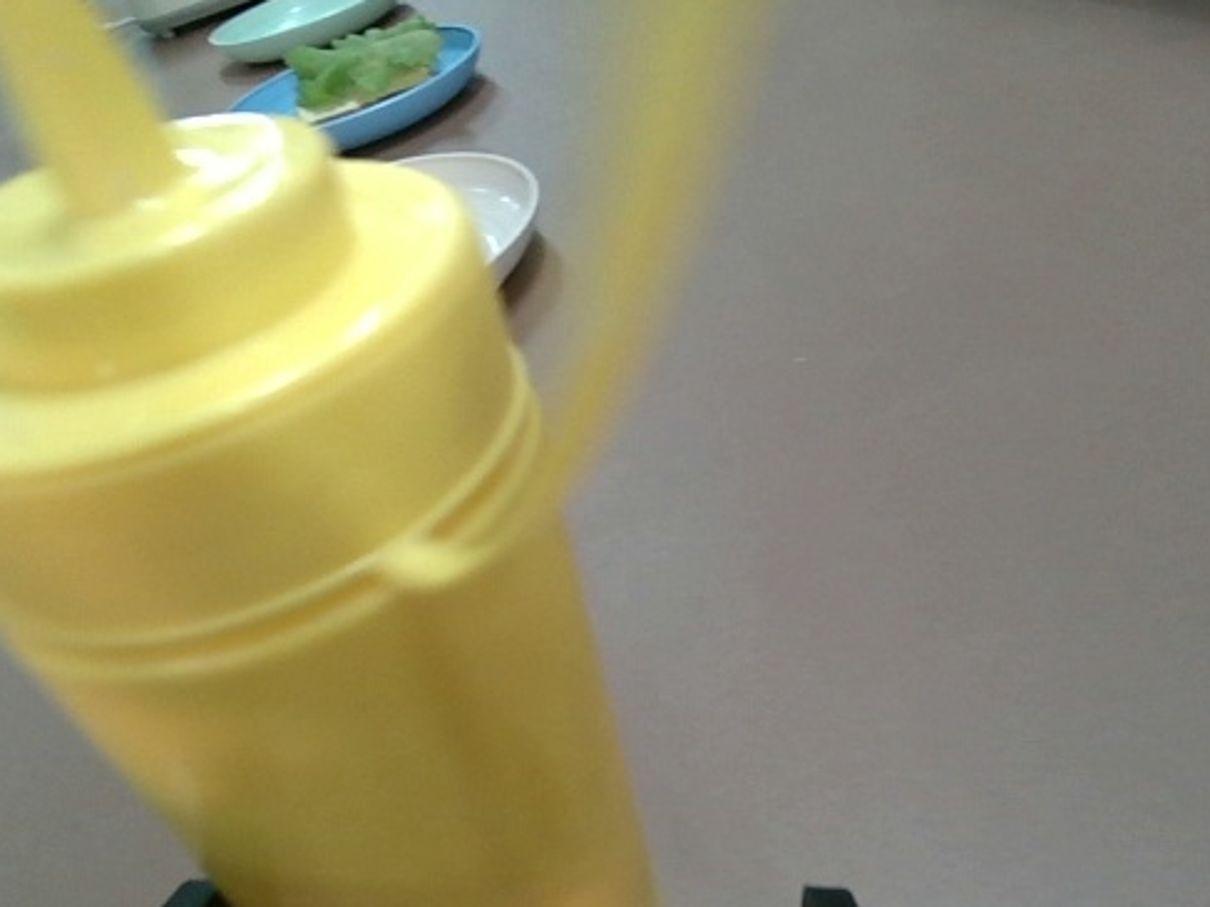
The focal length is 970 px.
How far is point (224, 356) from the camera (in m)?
0.076
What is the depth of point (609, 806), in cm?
13.1
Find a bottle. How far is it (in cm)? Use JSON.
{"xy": [212, 378], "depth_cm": 7.5}
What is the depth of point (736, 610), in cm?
26.5
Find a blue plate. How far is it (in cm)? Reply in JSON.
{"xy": [376, 120], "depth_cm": 63.8}
